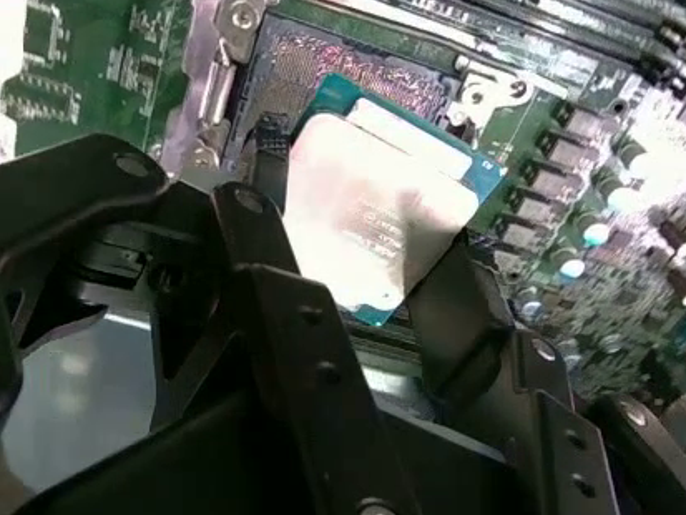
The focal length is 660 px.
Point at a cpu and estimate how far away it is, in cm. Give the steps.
Position in the image: (371, 218)
Opposite edges: (289, 151), (444, 251)
Span in pixels = √((444 - 289)² + (251 - 151)²) = 184 px
Physical span ≈ 4.3 cm
Distance from the camera = focal length · physical span / span in pixels = 660 · 4.3 / 184 = 15.4 cm
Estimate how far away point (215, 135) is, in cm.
19.7
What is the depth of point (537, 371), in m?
0.112
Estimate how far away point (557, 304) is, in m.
0.239
